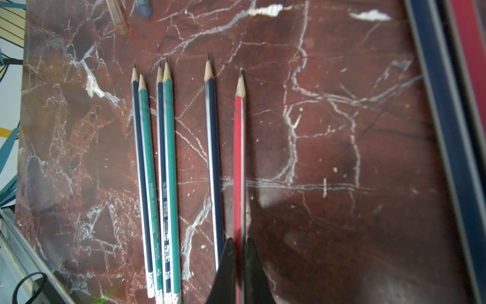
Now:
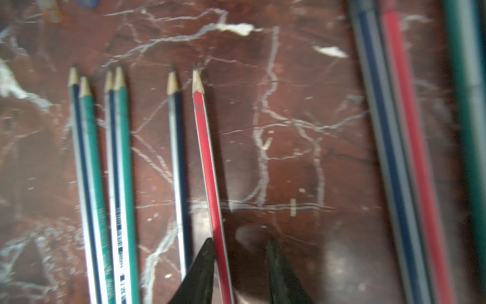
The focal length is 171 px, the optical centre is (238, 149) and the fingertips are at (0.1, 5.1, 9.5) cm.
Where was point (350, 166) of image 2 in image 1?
[394, 142]
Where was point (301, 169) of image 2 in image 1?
[333, 147]
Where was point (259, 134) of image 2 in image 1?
[288, 113]
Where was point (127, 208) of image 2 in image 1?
[170, 184]
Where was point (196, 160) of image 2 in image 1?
[227, 141]
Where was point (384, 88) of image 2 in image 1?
[439, 45]
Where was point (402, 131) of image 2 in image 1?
[467, 95]
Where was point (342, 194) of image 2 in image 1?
[383, 175]
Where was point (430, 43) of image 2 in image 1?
out of view
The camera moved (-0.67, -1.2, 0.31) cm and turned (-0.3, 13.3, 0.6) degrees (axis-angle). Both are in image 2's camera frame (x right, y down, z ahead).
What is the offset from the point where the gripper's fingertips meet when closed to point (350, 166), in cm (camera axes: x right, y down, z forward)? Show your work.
In image 1: (394, 142)
Lens distortion: small
Corrected for the turn = (394, 142) rotated by (0.3, -13.3, -0.6) degrees = (333, 141)
Shift in y = 141 - 166 = -25 px
Pixels from centre = 141 - 149 = -8 px
Depth = (focal length * move down - pixels from centre * move ahead) / shift = (171 * (-1.2) - (-8) * 0.31) / (-25) = (-205.2 - (-2.48)) / (-25) = -202.72 / (-25) = 8.1 cm
Right of the camera = (x - centre x) * depth / focal length = (350 - 238) * 8.1 / 171 = 5.3 cm
Down from the camera = (y - centre y) * depth / focal length = (166 - 149) * 8.1 / 171 = 0.8 cm
Offset = (right, down, depth) - fingertips = (5.3, 0.8, 8.1) - (0.1, 5.1, 9.5) = (5.2, -4.3, -1.4) cm
Between the fingers? no
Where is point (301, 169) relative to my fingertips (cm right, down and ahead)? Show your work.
In image 1: (333, 147)
Lens distortion: small
Corrected for the turn = (333, 147) rotated by (0.3, -13.3, -0.6) degrees = (286, 146)
Shift in y = 146 - 169 = -23 px
Pixels from centre = 146 - 149 = -3 px
Depth = (focal length * move down - pixels from centre * move ahead) / shift = (171 * (-1.2) - (-3) * 0.31) / (-23) = (-205.2 - (-0.93)) / (-23) = -204.27 / (-23) = 8.9 cm
Right of the camera = (x - centre x) * depth / focal length = (301 - 238) * 8.9 / 171 = 3.3 cm
Down from the camera = (y - centre y) * depth / focal length = (169 - 149) * 8.9 / 171 = 1.0 cm
Offset = (right, down, depth) - fingertips = (3.3, 1.0, 8.9) - (0.1, 5.1, 9.5) = (3.2, -4.1, -0.6) cm
Between the fingers? no
